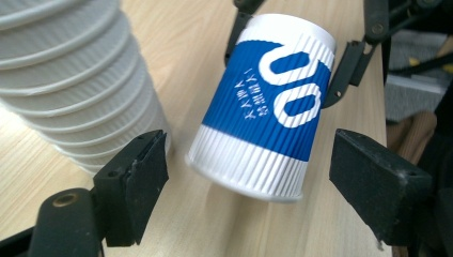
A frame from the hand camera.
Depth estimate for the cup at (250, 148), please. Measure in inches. 4.4 in
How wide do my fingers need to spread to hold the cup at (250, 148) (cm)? 5.7 cm
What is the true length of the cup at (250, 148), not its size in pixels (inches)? 3.6 in
